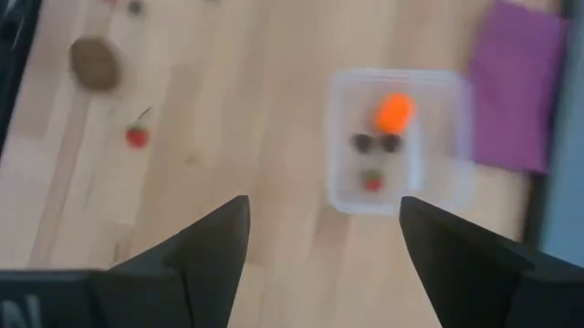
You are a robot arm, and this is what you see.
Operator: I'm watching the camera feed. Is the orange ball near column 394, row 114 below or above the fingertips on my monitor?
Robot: In the image, the orange ball near column 394, row 114 is above the fingertips.
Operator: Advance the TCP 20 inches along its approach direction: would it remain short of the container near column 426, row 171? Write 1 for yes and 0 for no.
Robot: 0
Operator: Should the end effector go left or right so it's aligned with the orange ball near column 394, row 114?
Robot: My answer: right.
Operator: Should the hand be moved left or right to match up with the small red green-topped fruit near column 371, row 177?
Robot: That's right.
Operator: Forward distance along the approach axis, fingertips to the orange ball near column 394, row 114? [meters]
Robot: Around 0.274 meters to go.
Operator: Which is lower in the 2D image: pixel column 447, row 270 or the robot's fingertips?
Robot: In the 2D image, pixel column 447, row 270 appears lower than the robot's fingertips.
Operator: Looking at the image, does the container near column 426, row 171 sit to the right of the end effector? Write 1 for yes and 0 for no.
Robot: 1
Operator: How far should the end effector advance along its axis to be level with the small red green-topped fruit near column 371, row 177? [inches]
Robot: About 10.9 inches, forward only.
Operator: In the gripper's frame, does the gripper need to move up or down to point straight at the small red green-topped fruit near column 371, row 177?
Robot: The gripper should go down.
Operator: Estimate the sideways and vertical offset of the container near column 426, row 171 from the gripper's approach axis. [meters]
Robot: Go 0.179 meters right and 0.103 meters down.
